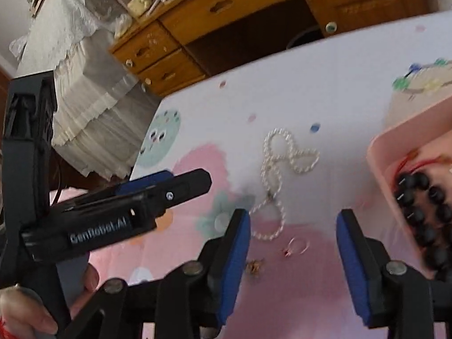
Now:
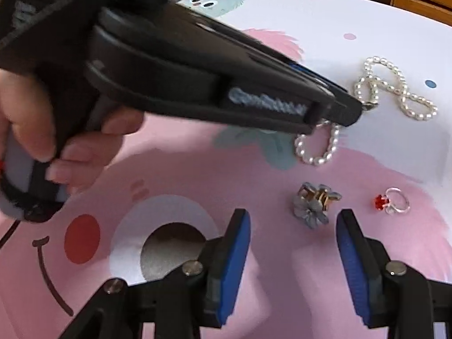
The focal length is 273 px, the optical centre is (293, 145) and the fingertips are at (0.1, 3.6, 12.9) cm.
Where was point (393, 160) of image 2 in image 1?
[292, 216]
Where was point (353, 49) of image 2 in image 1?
[256, 132]
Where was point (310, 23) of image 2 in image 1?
[225, 119]
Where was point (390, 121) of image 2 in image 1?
[287, 186]
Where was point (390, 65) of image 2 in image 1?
[280, 133]
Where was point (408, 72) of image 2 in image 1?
[296, 129]
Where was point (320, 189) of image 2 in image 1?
[250, 262]
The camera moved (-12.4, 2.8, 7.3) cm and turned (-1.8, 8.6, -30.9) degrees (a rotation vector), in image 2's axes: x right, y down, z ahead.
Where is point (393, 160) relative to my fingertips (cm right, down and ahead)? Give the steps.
Same point in image 1: (292, 216)
Lens distortion: small
Corrected for the turn = (292, 216) rotated by (1.8, -8.6, 30.9) degrees = (218, 187)
Parallax in x = 218 - 393 = -175 px
Pixels from centre = 218 - 293 = -75 px
Depth = (focal length * move right - pixels from centre * move ahead) / parallax = (273 * (-12.4) - (-75) * 7.3) / (-175) = (-3385.2 - (-547.5)) / (-175) = -2837.7 / (-175) = 16.2 cm
Right of the camera ~ 6.2 cm
Down from the camera ~ 0.9 cm
From the fingertips = (right, down, depth) - fingertips = (6.2, 0.9, 16.2) - (0.1, 3.6, 12.9) = (6.1, -2.7, 3.3) cm
Would closing now pinch that exact spot? no
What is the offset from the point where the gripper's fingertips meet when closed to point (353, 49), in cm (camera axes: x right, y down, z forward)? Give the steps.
Same point in image 1: (256, 132)
Lens distortion: small
Corrected for the turn = (256, 132) rotated by (1.8, -8.6, 30.9) degrees = (230, 95)
Parallax in x = 230 - 353 = -123 px
Pixels from centre = 230 - 293 = -63 px
Depth = (focal length * move right - pixels from centre * move ahead) / parallax = (273 * (-12.4) - (-63) * 7.3) / (-123) = (-3385.2 - (-459.9)) / (-123) = -2925.3 / (-123) = 23.8 cm
Right of the camera ~ 5.6 cm
Down from the camera ~ -9.0 cm
From the fingertips = (right, down, depth) - fingertips = (5.6, -9.0, 23.8) - (0.1, 3.6, 12.9) = (5.5, -12.6, 10.9) cm
Would closing now pinch that exact spot? no
